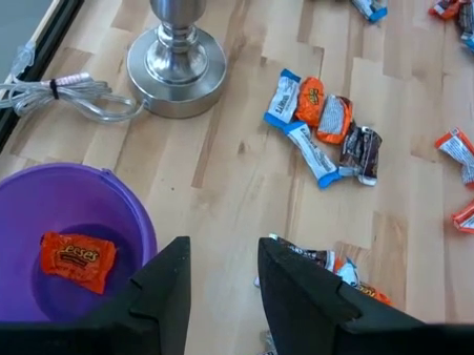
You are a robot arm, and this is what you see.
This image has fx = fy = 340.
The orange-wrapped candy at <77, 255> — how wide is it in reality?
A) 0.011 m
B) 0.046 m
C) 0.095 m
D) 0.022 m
B) 0.046 m
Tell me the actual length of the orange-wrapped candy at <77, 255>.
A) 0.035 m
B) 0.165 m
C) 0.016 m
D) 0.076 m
D) 0.076 m
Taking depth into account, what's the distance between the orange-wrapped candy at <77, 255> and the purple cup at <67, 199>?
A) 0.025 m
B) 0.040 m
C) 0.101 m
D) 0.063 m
D) 0.063 m
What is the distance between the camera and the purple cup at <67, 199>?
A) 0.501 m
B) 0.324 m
B) 0.324 m
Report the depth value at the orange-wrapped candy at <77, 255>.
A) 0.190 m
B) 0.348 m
B) 0.348 m
